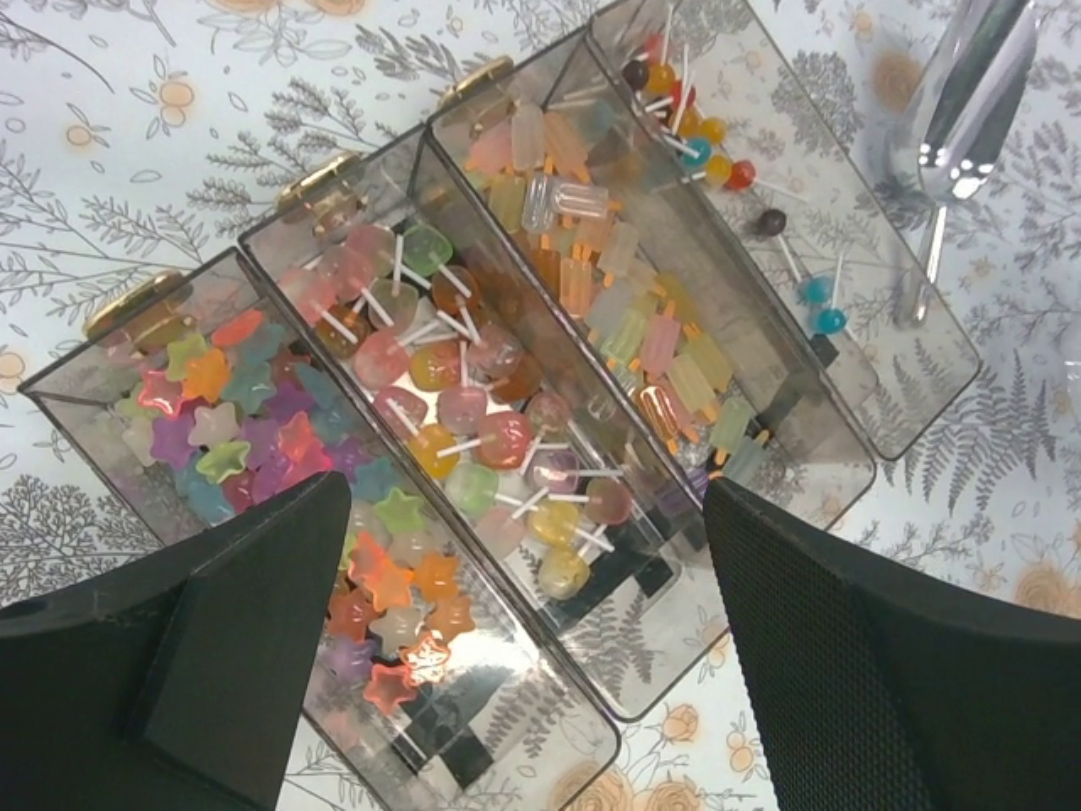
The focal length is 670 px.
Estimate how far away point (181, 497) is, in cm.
26.5
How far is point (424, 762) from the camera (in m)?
0.284
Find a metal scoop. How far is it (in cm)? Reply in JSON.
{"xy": [951, 134], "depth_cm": 34.1}
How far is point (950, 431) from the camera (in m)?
0.373
